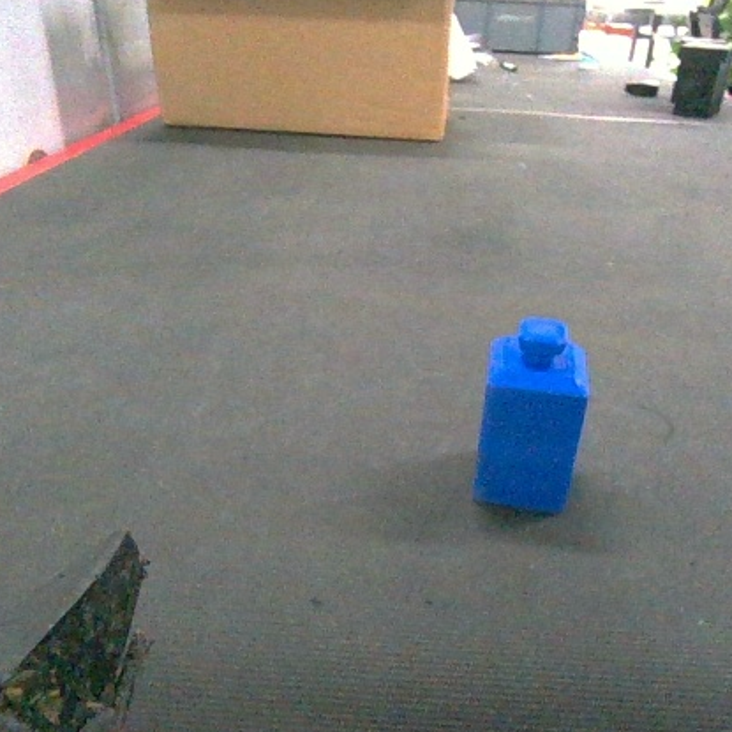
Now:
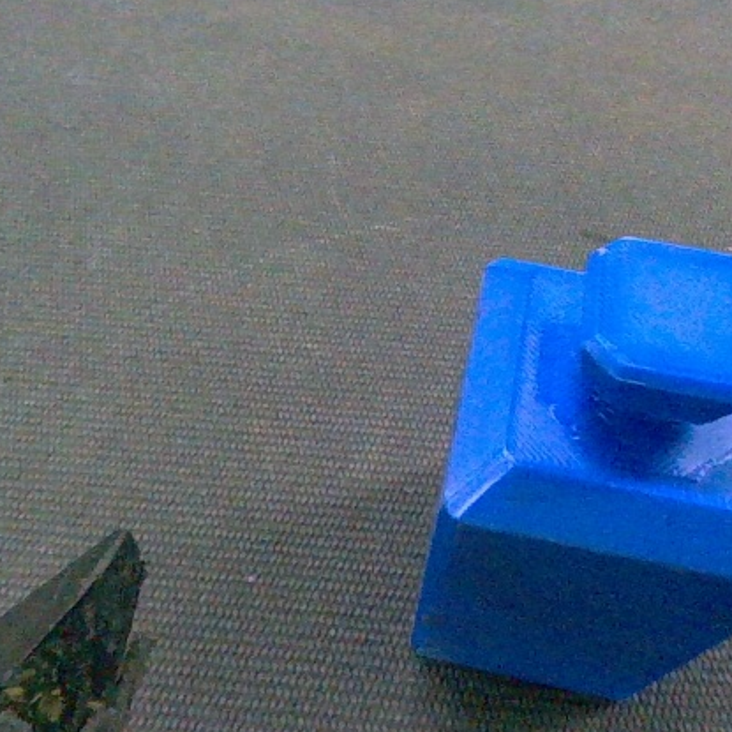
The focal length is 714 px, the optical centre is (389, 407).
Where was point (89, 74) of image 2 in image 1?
[282, 319]
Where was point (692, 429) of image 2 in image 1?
[553, 360]
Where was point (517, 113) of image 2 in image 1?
[496, 333]
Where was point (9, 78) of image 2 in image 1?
[244, 321]
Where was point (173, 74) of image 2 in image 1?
[324, 319]
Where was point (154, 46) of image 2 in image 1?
[310, 308]
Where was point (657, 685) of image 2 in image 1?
[574, 505]
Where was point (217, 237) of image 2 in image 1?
[362, 378]
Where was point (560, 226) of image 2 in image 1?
hidden
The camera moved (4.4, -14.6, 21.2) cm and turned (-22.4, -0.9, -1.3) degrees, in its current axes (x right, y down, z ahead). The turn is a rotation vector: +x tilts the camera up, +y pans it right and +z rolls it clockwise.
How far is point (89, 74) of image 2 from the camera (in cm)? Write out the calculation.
Same point in image 1: (282, 319)
Lens distortion: small
With the camera's turn undone = (282, 319) rotated by (22.4, 0.9, 1.3) degrees = (285, 2)
Parallax in x = 285 - 89 = 196 px
Pixels from centre = 285 - 389 = -104 px
Depth = (focal length * move right - pixels from centre * move ahead) / parallax = (714 * 4.4 - (-104) * 21.2) / 196 = (3141.6 - (-2204.8)) / 196 = 5346.4 / 196 = 27.3 cm
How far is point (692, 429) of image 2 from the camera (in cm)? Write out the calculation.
Same point in image 1: (553, 360)
Lens distortion: small
With the camera's turn undone = (553, 360) rotated by (22.4, 0.9, 1.3) degrees = (588, 60)
Parallax in y = 60 - 429 = -369 px
Pixels from centre = 60 - 407 = -347 px
Depth = (focal length * move down - pixels from centre * move ahead) / parallax = (714 * (-14.6) - (-347) * 21.2) / (-369) = (-10424.4 - (-7356.4)) / (-369) = -3068 / (-369) = 8.3 cm
